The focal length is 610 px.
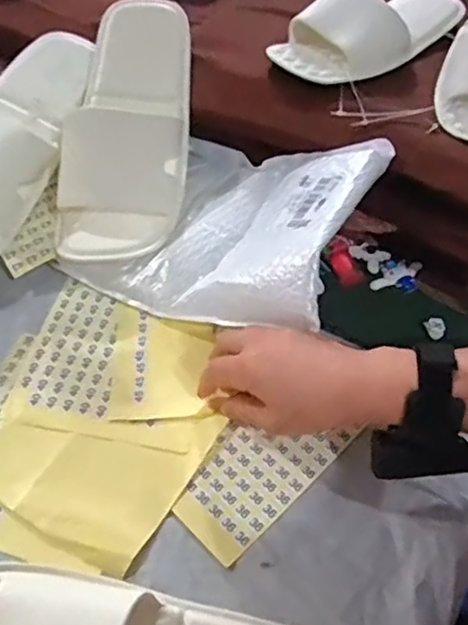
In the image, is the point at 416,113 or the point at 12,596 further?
the point at 416,113

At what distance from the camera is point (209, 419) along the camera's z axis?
491mm

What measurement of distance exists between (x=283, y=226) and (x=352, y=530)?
0.241m

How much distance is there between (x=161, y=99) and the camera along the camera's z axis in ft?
1.982

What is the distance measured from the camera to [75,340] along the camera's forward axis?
0.544m

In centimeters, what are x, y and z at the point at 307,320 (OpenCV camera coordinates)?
(5.6, 0.6, 46.2)

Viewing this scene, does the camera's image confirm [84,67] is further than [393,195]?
Yes

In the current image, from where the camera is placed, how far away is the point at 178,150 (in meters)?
0.591

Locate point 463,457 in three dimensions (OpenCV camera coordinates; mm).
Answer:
(159, 100, 419)

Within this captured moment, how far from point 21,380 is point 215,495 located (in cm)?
19.2

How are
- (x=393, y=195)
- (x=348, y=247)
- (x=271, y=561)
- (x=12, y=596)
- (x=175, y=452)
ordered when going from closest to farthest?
(x=12, y=596) → (x=271, y=561) → (x=175, y=452) → (x=393, y=195) → (x=348, y=247)

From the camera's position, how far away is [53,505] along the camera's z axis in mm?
453

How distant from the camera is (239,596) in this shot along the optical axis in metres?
0.415

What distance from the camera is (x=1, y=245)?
57.6 centimetres

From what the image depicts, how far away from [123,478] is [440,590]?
0.240 metres

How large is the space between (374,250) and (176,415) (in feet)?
0.836

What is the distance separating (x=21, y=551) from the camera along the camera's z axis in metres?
0.434

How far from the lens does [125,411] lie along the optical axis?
501 mm

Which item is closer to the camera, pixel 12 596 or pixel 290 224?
pixel 12 596

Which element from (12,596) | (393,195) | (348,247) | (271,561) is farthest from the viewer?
(348,247)

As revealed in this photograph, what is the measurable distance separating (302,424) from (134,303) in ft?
0.715

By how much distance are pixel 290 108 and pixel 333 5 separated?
4.02 inches

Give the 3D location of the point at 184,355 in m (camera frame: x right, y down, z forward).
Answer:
(-0.042, 0.037, 0.529)
